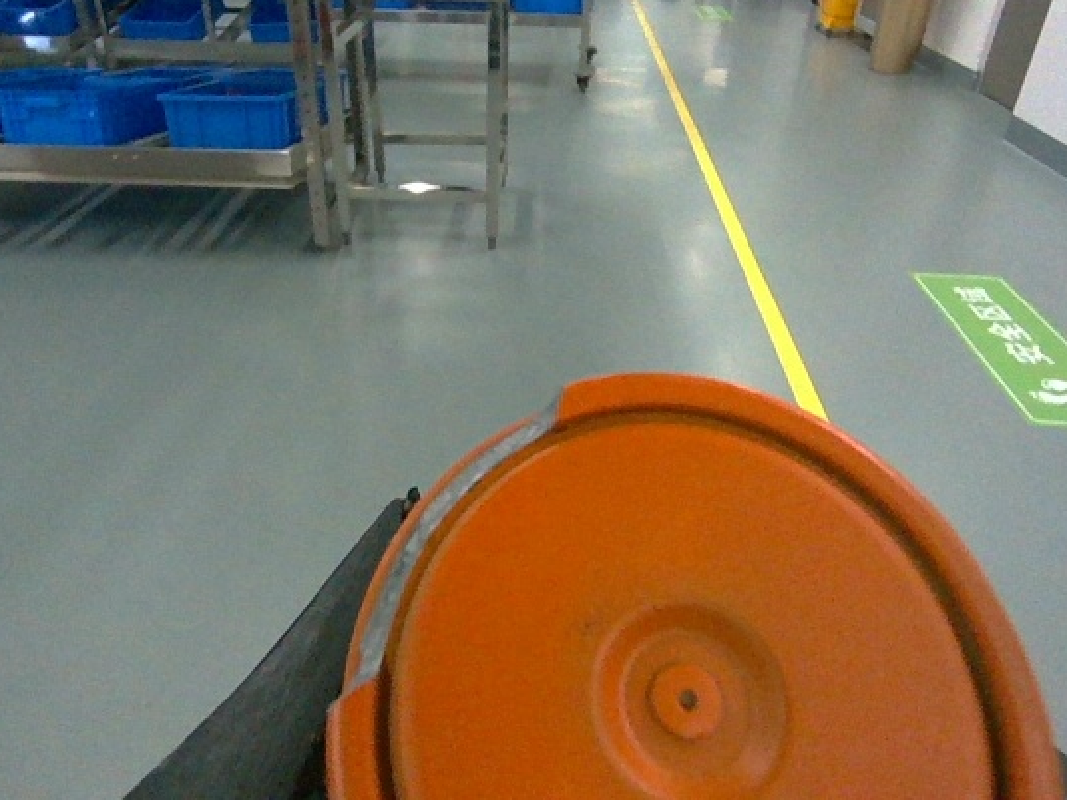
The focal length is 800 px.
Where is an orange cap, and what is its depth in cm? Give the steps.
Pixel: (693, 609)
Opposite edges: (369, 587), (990, 587)
Apparent span = 990 - 369 = 621 px
Actual span ≈ 5.5 cm
Depth = focal length × actual span / apparent span = 800 × 5.5 / 621 = 7.1 cm
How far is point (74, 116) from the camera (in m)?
2.267
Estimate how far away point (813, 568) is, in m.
0.071
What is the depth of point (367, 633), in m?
0.076
